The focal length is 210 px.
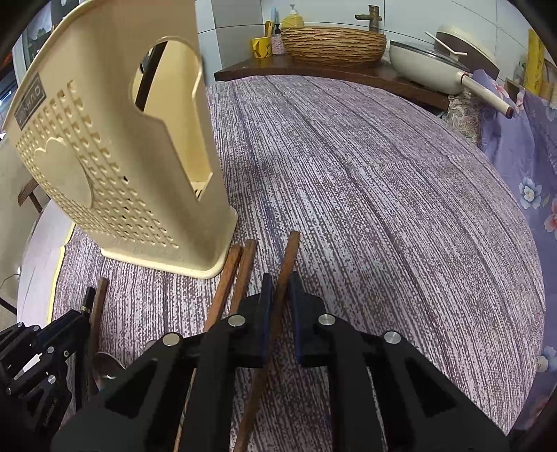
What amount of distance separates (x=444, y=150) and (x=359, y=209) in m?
0.194

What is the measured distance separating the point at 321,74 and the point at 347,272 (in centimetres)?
60.3

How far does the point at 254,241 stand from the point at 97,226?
114 millimetres

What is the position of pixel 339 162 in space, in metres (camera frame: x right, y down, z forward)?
(0.059, -0.060, 0.197)

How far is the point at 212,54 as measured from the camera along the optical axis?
1.950 feet

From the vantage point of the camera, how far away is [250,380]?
93 millimetres

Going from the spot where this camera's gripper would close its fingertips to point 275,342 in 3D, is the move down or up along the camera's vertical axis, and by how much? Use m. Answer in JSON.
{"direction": "down", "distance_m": 0.029}

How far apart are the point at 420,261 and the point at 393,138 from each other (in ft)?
0.569

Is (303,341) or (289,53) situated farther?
(289,53)

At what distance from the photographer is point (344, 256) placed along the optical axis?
0.447 feet

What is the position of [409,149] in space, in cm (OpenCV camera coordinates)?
(15.7, -9.0, 21.2)

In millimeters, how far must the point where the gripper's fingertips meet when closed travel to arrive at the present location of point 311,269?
22

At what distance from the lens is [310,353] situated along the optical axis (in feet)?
0.208

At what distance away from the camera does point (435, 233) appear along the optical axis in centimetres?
14.0

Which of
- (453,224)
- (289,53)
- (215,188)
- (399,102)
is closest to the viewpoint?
(215,188)

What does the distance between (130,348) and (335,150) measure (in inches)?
9.92

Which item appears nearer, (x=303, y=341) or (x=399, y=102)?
(x=303, y=341)

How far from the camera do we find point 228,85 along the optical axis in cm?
41.4

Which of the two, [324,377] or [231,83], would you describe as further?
[231,83]

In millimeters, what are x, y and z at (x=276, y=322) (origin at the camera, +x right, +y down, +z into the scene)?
(-1, 56, 113)

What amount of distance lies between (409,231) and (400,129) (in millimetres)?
186

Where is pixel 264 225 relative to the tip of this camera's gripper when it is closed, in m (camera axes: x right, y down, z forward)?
(-0.012, -0.036, 0.028)

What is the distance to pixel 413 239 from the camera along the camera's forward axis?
0.139 m

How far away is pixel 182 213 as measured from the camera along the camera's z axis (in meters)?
0.091

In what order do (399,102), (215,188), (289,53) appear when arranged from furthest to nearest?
(289,53)
(399,102)
(215,188)

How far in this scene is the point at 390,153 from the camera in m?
0.208

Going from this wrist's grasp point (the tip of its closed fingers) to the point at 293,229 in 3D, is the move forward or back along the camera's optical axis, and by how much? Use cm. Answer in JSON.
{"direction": "forward", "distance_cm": 2.4}
